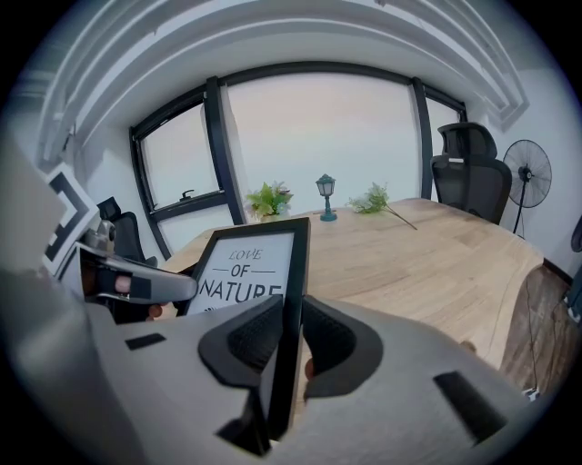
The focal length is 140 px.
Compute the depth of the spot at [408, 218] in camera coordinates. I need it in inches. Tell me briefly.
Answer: The depth is 18.0 in.
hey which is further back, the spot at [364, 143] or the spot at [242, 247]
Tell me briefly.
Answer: the spot at [364, 143]
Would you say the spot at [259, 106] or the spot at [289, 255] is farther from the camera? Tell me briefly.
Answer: The spot at [259, 106] is further away.
